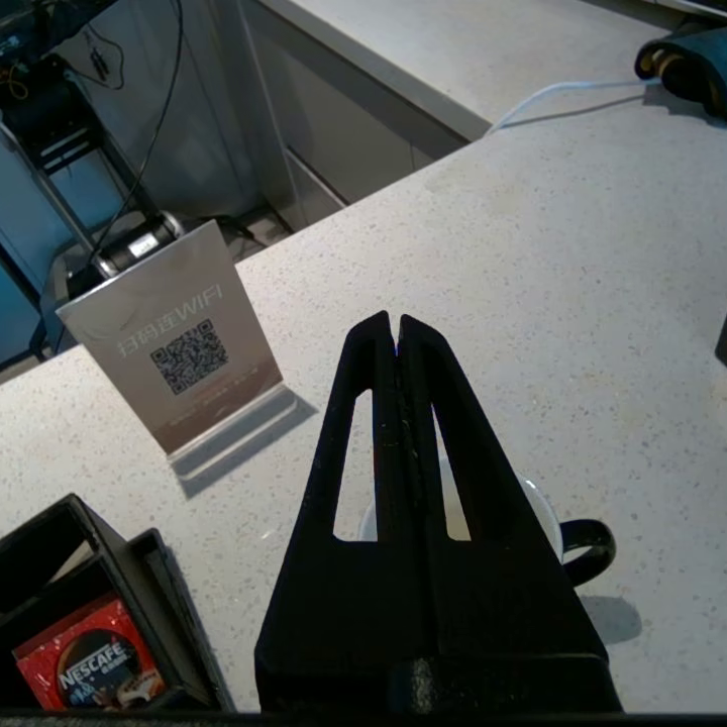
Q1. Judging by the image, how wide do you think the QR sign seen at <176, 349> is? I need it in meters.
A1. 0.04 meters.

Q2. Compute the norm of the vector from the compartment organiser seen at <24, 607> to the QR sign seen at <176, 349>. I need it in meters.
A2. 0.17 meters.

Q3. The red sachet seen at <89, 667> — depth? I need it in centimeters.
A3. 34 centimeters.

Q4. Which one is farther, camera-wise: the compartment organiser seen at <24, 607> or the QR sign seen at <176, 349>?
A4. The QR sign.

